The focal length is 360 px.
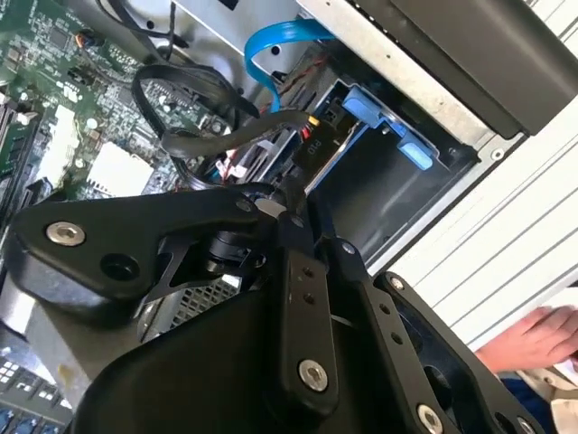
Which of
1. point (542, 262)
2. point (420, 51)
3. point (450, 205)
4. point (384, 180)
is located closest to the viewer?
point (420, 51)

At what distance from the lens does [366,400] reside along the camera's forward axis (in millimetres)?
74

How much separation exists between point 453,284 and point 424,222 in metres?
0.260

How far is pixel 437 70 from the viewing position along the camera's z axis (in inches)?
5.14

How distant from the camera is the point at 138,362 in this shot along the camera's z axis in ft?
0.201

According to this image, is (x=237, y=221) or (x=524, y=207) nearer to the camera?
(x=237, y=221)

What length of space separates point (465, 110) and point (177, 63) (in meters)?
0.216

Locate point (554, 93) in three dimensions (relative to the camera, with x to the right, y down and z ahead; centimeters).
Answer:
(10.1, -4.6, 13.3)

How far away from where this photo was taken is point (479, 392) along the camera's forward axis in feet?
0.270

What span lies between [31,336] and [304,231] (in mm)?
78

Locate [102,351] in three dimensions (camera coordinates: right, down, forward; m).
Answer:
(-0.035, 0.025, 0.066)

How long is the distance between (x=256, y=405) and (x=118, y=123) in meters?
0.288

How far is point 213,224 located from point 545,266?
1.301ft

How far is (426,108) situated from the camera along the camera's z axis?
0.137m

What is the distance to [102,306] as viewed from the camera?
6.7cm

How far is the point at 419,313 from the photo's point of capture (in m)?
0.106

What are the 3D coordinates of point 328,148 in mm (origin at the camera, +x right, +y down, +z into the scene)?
(18, -30, 160)

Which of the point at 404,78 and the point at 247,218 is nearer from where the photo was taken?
the point at 247,218

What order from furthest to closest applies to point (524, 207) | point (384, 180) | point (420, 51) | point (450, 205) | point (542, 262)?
point (542, 262) → point (524, 207) → point (384, 180) → point (450, 205) → point (420, 51)

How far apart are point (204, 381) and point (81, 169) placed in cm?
30.9

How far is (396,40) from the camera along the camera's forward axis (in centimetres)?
12.7

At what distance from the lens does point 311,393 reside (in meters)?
0.063

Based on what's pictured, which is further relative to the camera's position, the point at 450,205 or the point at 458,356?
the point at 450,205
